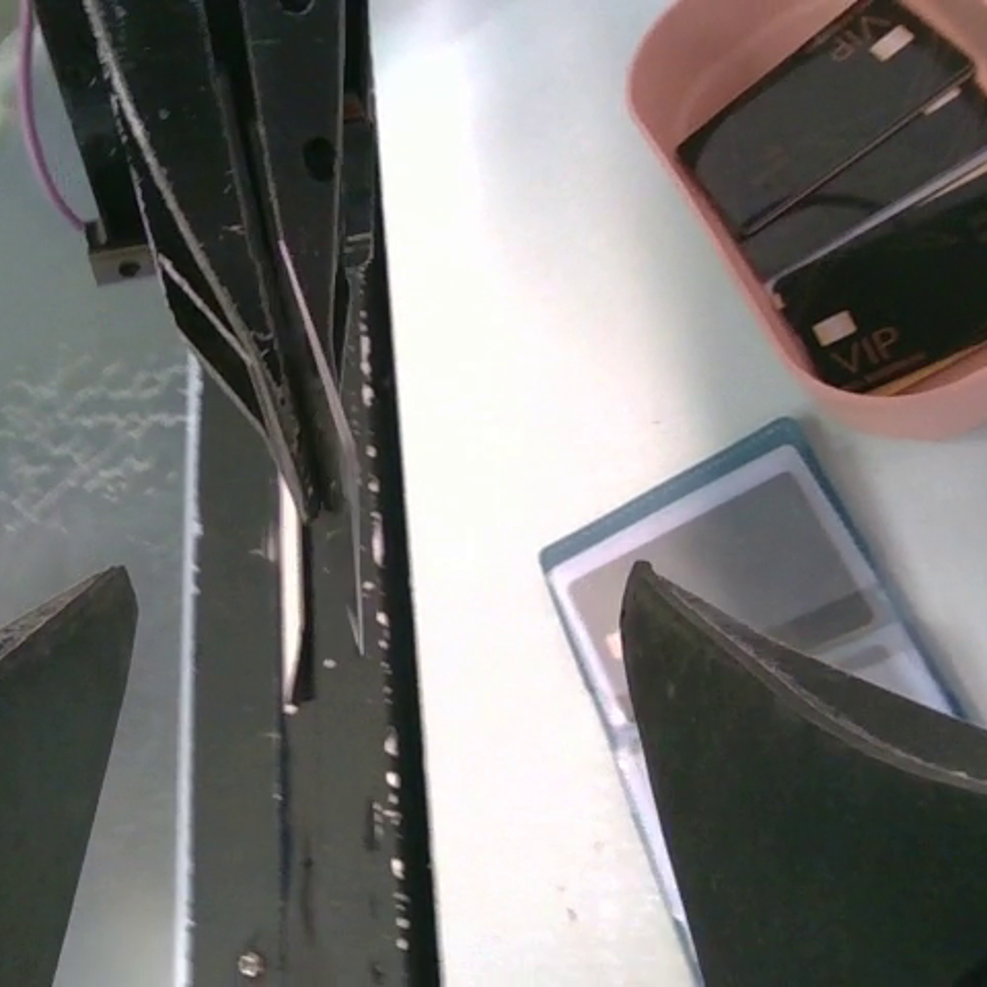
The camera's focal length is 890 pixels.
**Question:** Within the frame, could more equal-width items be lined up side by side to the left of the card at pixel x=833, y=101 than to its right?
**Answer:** yes

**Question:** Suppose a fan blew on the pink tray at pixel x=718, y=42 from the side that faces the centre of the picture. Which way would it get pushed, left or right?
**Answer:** right

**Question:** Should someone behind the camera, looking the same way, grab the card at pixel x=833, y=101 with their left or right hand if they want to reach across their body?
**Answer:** left

